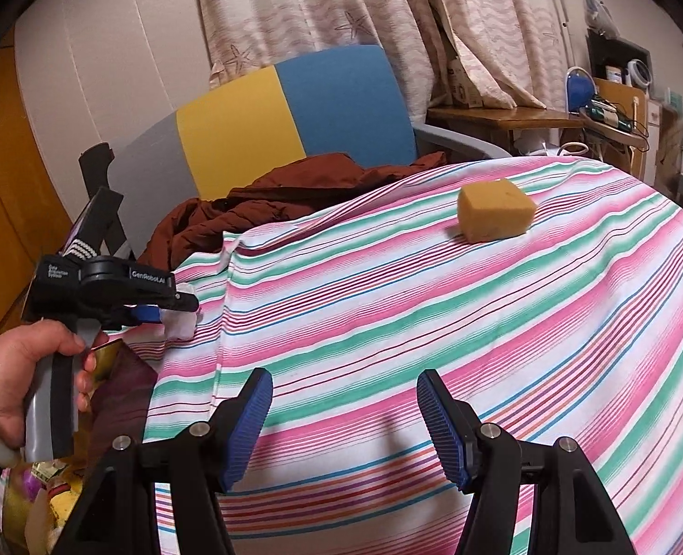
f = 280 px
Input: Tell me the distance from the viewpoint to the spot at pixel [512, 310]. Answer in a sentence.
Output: Looking through the camera, the spot at pixel [512, 310] is about 7.6 in away.
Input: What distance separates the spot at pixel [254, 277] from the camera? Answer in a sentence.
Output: The spot at pixel [254, 277] sits 12.6 in from the camera.
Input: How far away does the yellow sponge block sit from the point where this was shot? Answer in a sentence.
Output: The distance between the lens and the yellow sponge block is 9.5 in.
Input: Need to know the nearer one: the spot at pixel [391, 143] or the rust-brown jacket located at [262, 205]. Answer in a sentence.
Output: Out of the spot at pixel [391, 143] and the rust-brown jacket located at [262, 205], closest to the camera is the rust-brown jacket located at [262, 205].
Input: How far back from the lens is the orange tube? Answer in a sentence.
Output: I can't see the orange tube here.
